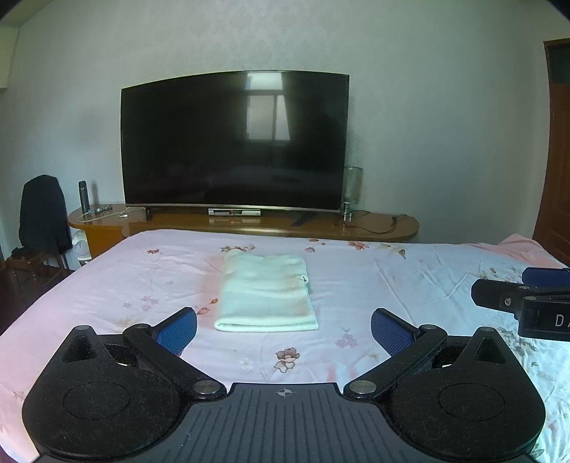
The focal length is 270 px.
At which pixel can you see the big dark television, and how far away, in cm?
[234,142], 117.8 cm

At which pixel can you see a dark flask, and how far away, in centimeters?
[83,196], 135.1 centimeters

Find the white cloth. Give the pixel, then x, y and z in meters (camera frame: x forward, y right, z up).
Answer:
(265, 292), at (0.552, -0.043, -0.095)

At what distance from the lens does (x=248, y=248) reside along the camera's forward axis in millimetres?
768

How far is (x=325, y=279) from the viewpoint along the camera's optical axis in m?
0.62

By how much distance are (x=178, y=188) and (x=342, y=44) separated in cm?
121.9

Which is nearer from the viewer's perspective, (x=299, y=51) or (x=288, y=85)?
(x=288, y=85)

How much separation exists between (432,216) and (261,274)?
1.37 meters

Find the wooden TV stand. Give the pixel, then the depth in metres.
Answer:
[384, 228], 1.292 metres

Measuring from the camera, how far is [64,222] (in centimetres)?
154.5

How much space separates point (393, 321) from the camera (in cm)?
11.5

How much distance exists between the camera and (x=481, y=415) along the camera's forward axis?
4.1cm

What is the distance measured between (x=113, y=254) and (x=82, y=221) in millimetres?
944

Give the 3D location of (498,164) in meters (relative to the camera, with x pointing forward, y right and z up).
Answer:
(1.351, 1.478, 0.574)

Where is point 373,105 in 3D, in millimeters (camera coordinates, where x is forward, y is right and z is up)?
(1304, 495, 801)

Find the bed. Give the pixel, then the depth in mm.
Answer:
(107,285), 520 mm

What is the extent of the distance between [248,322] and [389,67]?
153.6 centimetres

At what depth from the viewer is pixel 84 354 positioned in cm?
7.2

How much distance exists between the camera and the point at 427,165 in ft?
4.63

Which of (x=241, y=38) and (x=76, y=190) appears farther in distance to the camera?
(x=76, y=190)

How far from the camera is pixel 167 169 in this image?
123.0 cm

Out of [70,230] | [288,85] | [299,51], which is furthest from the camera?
[70,230]

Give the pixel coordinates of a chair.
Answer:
(44, 217)
